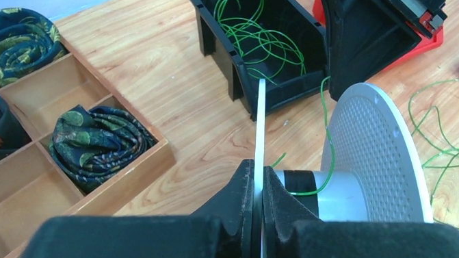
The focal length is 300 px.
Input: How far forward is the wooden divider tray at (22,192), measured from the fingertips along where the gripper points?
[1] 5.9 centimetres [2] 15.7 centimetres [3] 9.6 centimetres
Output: 1
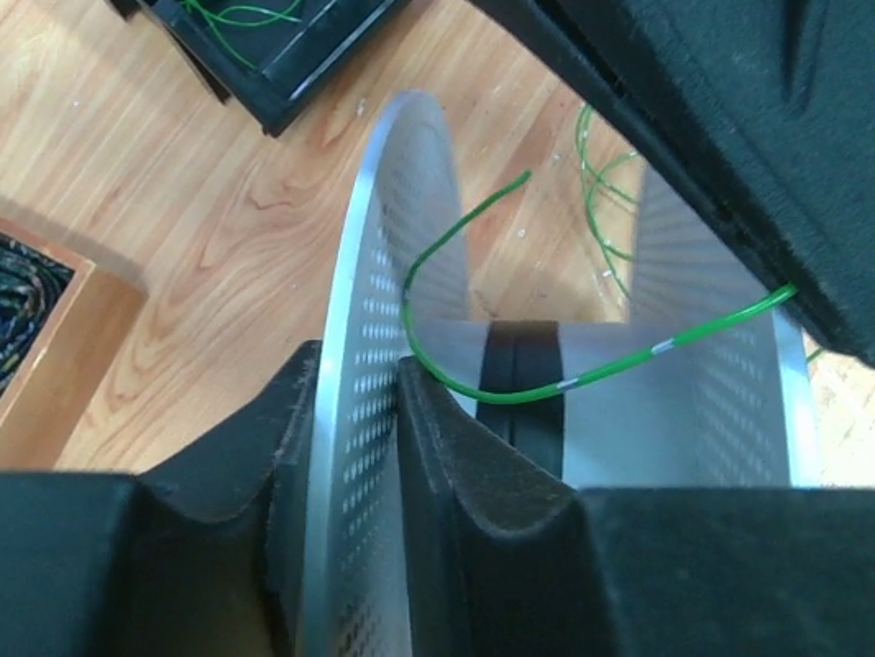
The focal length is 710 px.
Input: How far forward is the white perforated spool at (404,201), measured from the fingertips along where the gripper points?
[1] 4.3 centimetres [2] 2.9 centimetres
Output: 2
